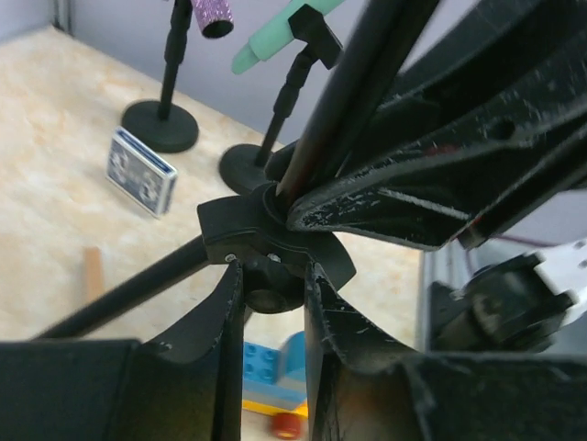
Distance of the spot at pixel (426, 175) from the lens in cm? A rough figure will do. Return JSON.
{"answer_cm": 16}
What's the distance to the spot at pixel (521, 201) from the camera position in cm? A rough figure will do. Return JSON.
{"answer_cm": 17}
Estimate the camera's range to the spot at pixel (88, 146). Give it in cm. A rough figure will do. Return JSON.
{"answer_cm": 50}
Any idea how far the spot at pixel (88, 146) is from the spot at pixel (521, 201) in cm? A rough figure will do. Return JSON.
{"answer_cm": 49}
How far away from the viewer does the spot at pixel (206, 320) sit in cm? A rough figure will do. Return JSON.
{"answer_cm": 9}
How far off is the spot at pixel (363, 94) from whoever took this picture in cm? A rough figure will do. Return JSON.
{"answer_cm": 12}
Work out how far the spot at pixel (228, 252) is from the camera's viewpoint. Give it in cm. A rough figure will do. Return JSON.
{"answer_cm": 16}
